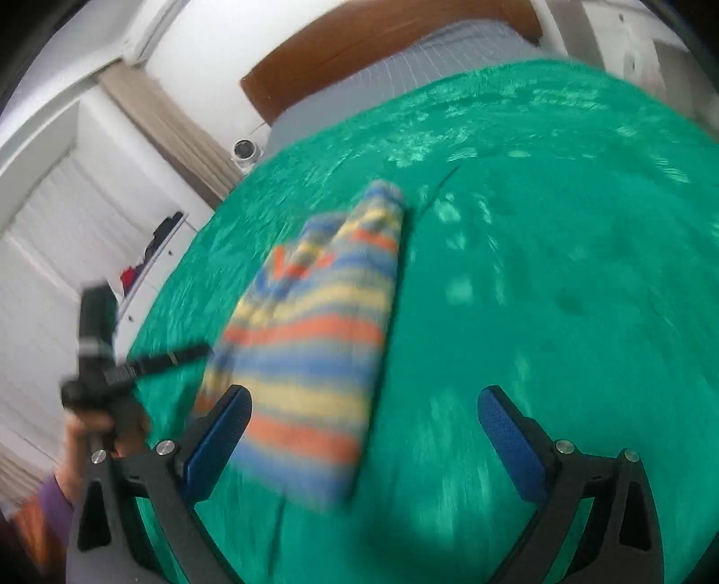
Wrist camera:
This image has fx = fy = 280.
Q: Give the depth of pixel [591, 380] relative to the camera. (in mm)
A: I'd say 104 mm.
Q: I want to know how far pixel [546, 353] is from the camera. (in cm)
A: It's roughly 12.7 cm from the lens.
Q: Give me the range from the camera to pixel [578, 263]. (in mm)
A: 140 mm or so.
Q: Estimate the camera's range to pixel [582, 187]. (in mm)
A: The camera is 166 mm from pixel [582, 187].
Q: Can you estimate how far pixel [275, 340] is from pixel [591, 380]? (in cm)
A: Straight line: 21.9 cm.
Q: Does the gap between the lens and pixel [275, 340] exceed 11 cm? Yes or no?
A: yes
